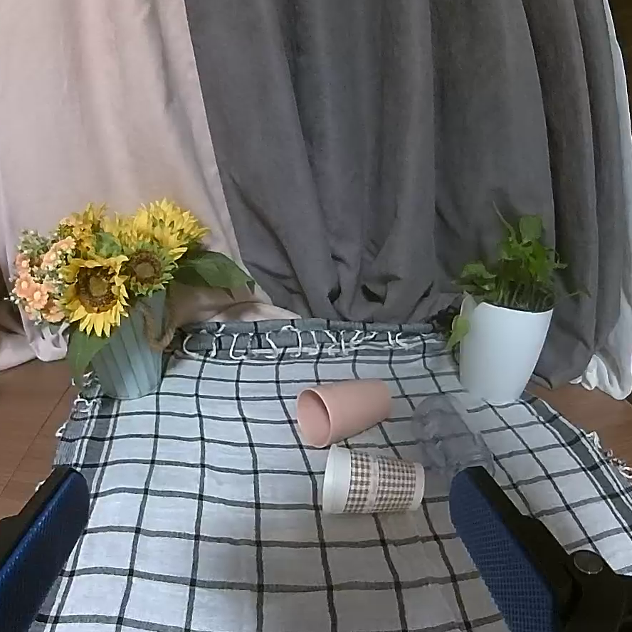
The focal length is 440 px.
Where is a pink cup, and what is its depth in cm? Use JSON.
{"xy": [339, 411], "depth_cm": 49.3}
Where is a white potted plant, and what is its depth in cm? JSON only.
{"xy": [501, 324], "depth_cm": 52.9}
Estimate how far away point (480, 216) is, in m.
0.631
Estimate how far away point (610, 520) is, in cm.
35.2
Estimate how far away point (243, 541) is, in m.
0.390
